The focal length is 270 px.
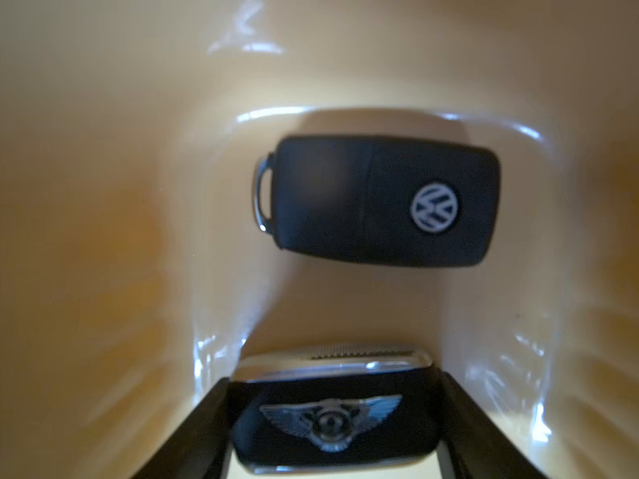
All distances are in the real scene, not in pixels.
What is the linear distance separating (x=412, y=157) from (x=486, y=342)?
7.0 centimetres

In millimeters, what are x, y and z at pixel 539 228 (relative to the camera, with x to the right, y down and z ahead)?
(73, -4, 87)

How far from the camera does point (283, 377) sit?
0.077 m

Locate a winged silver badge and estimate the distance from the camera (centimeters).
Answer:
[332, 418], 7.6 centimeters

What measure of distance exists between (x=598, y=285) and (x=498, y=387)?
47 millimetres

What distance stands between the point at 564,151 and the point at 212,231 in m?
0.118

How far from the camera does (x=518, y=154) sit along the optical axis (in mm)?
84

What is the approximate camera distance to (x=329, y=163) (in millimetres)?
71

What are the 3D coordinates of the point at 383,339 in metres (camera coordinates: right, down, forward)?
(0.023, 0.034, 0.097)

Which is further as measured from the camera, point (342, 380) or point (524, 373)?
point (524, 373)

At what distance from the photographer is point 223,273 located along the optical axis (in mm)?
96

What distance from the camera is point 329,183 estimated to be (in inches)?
2.83

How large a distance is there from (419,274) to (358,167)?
44 millimetres

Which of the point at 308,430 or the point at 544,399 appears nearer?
the point at 308,430

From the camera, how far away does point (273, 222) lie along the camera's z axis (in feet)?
0.253

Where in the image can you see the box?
(61, 207)

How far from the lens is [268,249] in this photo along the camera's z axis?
0.093 meters

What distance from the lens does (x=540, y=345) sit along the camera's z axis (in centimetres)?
9.4

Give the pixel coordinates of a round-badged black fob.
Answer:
(377, 201)
